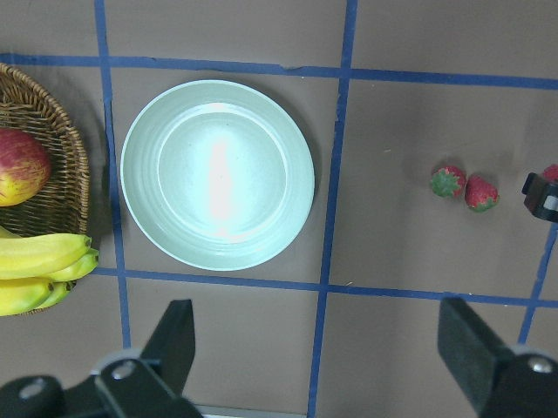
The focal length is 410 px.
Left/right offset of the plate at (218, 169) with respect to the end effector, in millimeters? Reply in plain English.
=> The sideways correction needed to align the end effector with the plate at (218, 169) is 88 millimeters left.
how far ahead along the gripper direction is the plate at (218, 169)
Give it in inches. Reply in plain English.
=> The axial distance from the jaws to the plate at (218, 169) is 10.8 inches.
